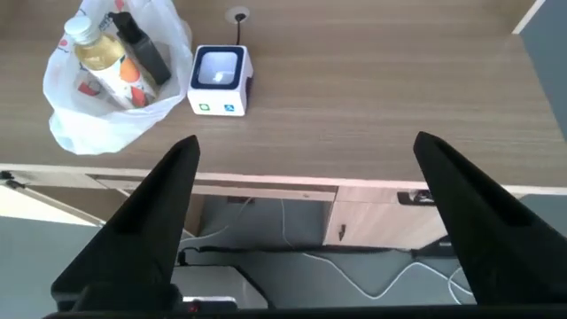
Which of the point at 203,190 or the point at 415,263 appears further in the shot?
the point at 415,263

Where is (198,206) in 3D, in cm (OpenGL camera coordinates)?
(-33.2, -19.0, -115.0)

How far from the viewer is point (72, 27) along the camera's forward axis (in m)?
0.394

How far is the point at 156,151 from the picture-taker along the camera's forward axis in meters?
0.501

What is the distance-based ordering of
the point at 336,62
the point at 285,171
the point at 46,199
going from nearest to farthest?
the point at 285,171 < the point at 336,62 < the point at 46,199

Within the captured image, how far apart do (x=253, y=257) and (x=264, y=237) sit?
8.4cm

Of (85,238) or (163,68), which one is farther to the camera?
(85,238)

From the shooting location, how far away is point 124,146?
474mm

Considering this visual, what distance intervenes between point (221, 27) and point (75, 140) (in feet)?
1.230

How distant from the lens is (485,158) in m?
0.453

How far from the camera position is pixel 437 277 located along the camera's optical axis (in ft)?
3.373

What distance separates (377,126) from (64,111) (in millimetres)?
476

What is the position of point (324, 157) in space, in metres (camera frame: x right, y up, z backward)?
(0.070, 0.002, -0.472)

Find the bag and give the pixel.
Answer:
(90,129)

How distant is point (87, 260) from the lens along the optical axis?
0.228ft

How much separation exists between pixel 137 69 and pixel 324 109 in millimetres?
325

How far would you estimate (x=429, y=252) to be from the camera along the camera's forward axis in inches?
40.95

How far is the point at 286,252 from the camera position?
1091 millimetres
